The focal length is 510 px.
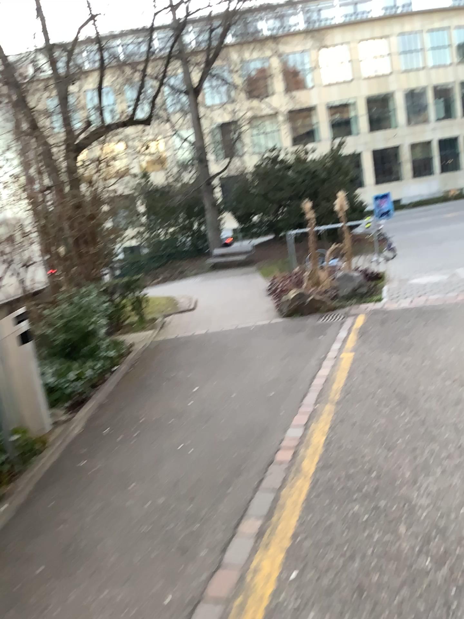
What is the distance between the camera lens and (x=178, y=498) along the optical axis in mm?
2998

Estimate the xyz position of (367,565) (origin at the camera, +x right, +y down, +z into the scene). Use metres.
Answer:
(0.57, 1.11, 2.16)

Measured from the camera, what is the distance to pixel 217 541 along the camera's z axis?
253 centimetres

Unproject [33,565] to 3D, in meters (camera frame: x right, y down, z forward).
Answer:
(-0.97, 1.30, 2.53)

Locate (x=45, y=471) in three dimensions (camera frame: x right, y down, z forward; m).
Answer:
(-1.30, 1.19, 3.60)

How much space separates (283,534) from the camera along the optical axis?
2492 millimetres

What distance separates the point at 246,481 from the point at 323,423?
91 cm

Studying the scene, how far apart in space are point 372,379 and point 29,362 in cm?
290

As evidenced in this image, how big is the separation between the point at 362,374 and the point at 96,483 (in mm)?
2509

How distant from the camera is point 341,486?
2.85 metres

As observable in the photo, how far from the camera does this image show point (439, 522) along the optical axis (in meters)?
2.36

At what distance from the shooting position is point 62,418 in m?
4.44

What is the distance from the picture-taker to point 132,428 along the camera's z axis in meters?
4.27

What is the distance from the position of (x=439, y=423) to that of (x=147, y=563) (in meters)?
2.08

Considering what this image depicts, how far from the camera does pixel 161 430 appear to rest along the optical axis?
4113 mm

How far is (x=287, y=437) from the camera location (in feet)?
11.8
